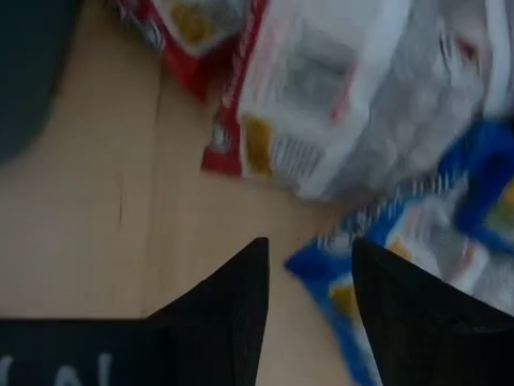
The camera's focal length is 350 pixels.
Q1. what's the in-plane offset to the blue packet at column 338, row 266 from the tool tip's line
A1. Right 0.8 centimeters and down 0.8 centimeters

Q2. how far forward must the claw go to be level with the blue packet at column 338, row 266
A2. 0.8 centimeters

